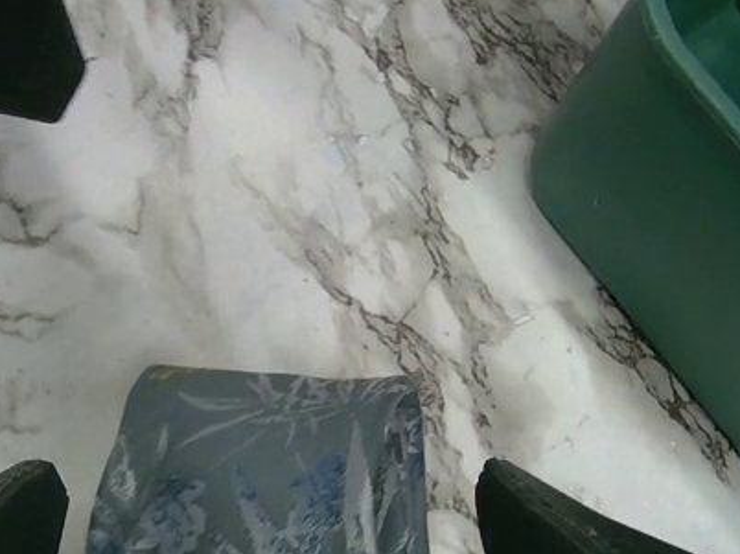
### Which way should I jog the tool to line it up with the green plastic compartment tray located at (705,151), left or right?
right

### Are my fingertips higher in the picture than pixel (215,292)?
no

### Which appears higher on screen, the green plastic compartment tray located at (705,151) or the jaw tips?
the green plastic compartment tray located at (705,151)

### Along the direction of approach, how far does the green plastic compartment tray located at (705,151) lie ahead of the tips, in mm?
approximately 55 mm

